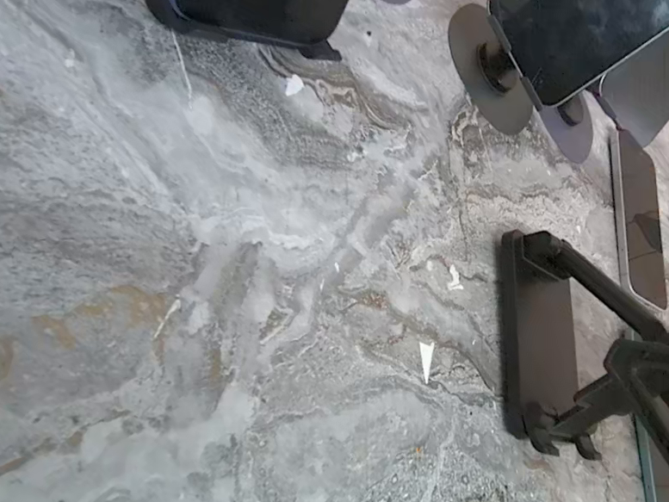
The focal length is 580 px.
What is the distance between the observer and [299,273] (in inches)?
9.88

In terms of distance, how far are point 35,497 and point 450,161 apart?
0.240 metres

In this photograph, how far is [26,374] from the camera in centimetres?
18.8

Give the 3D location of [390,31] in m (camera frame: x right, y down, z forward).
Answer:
(0.034, -0.112, 0.333)

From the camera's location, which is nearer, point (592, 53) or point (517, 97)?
point (592, 53)

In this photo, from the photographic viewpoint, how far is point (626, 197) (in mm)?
453

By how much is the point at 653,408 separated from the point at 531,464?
86 mm

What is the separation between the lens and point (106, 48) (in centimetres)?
23.3

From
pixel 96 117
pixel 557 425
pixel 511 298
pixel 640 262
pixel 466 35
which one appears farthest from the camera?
pixel 640 262

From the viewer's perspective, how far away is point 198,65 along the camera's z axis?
253 millimetres

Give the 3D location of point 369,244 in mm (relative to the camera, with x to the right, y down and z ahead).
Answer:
(19, -2, 278)

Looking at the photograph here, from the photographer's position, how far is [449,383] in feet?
0.925

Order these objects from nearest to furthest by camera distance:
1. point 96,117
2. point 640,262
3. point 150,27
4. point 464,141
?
1. point 96,117
2. point 150,27
3. point 464,141
4. point 640,262

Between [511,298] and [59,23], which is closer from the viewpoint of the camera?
[59,23]

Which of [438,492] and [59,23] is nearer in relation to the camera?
[59,23]

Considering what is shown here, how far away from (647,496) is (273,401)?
29.9 centimetres

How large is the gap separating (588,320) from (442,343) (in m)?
0.154

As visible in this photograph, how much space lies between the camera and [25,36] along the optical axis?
0.717 feet

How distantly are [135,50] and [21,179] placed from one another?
0.063 meters

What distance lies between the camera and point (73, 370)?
195 mm

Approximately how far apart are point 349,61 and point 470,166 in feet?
0.298

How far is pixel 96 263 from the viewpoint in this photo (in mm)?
208

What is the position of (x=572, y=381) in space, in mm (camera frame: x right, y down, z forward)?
(148, 77, 336)
